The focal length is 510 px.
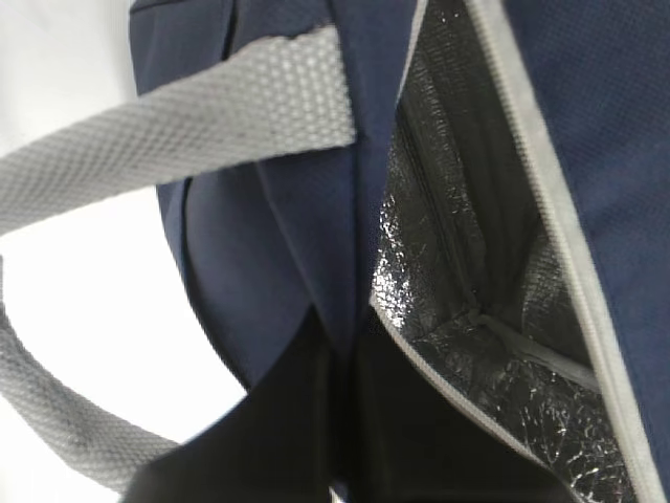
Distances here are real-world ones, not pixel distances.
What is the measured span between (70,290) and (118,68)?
4.66 inches

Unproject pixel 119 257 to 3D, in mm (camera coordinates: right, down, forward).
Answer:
(-115, 12, 278)

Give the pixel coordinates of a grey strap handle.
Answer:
(157, 135)

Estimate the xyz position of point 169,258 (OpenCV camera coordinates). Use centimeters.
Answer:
(-9.1, 1.3, 28.3)

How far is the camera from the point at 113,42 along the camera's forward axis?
26.2cm

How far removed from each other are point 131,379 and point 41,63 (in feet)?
0.561

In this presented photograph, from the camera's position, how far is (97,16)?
0.848ft

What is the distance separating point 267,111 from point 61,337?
0.249 metres

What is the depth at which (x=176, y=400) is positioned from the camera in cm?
29.6

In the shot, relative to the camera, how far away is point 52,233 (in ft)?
0.880

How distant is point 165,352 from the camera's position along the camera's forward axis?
0.954ft

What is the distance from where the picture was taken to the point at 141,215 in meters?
0.277

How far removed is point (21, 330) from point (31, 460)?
73mm

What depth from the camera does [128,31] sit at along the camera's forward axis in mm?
260

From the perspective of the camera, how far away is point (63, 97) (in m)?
0.260
